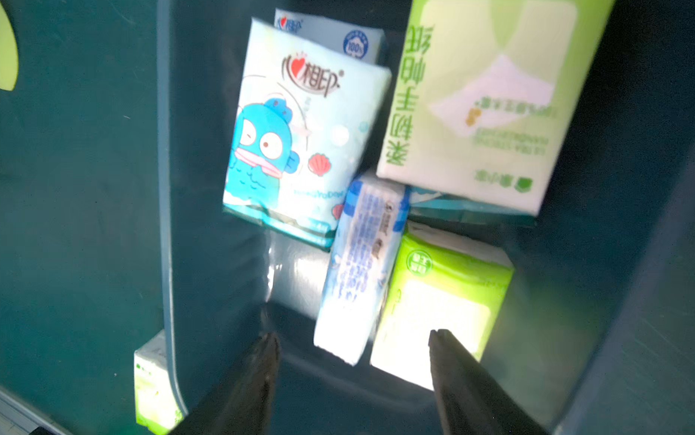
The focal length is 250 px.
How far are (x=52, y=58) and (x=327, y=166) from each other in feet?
0.818

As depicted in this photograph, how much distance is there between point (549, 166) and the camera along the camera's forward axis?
0.077 m

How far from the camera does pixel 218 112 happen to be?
10.3cm

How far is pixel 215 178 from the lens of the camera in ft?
0.360

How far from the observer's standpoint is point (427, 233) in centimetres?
13.0

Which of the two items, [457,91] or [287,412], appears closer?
[457,91]

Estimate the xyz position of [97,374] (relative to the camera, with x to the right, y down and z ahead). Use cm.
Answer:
(-26.4, 15.4, 27.2)

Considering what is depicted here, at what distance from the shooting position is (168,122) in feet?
0.297

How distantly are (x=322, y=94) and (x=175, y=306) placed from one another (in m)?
0.105

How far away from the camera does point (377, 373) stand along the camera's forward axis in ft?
0.572

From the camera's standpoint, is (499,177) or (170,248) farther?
(170,248)

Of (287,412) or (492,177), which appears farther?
(287,412)

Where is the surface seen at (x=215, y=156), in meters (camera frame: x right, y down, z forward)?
(-0.057, -0.025, 0.107)

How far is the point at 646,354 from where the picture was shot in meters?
0.133

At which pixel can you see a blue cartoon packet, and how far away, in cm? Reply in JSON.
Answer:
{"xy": [299, 142], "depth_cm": 9.7}

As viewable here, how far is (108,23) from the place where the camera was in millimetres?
165

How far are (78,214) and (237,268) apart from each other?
193 millimetres

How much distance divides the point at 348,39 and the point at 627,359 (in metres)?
0.207
